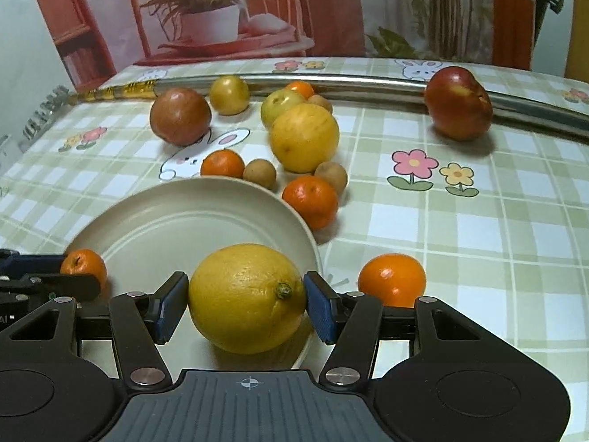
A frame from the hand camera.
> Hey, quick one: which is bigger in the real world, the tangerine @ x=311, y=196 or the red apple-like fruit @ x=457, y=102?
the red apple-like fruit
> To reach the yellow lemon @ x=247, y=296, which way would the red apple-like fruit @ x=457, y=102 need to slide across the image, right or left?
left
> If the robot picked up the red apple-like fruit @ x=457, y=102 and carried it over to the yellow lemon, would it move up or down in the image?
down
